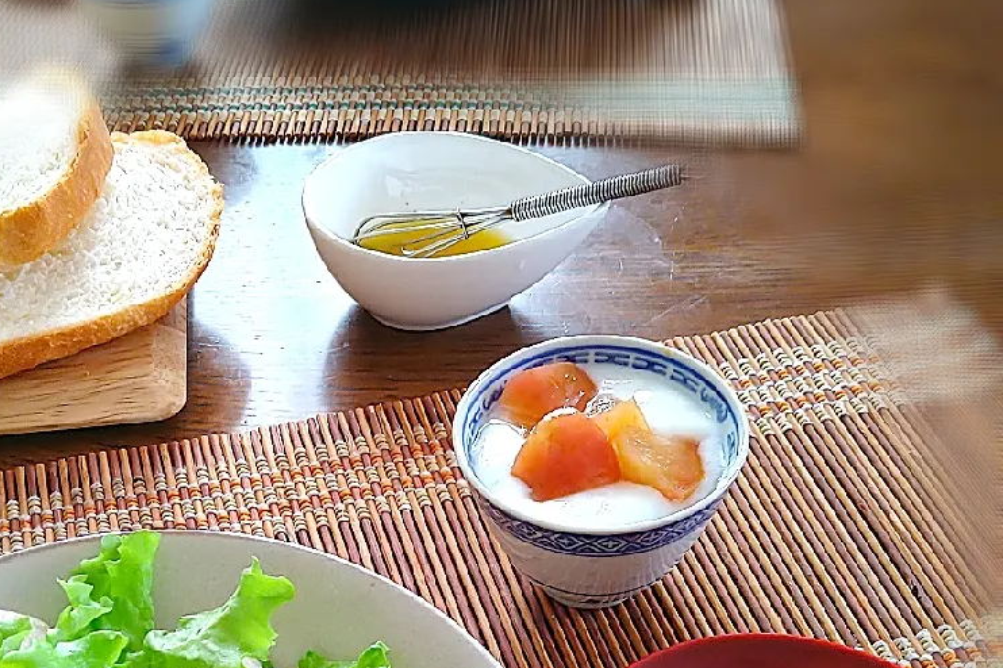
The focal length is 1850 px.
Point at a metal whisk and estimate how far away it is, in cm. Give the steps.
Location: (517, 211)
Endpoints: (354, 242), (680, 176)
Apparent size = √((680 − 354)² + (242 − 176)²) = 333 px
Physical size ≈ 10.8 cm
Distance = focal length × physical size / apparent size = 1850 × 10.8 / 333 = 60.0 cm
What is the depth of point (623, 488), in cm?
50.0
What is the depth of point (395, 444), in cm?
58.0
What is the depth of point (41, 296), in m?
0.608
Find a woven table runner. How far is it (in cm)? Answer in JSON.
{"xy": [316, 41], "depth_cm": 74.7}
